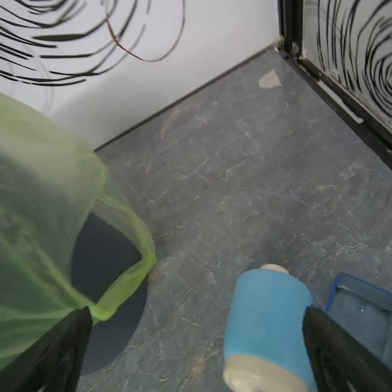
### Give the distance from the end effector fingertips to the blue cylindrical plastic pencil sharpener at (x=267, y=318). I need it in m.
It measures 0.066m.

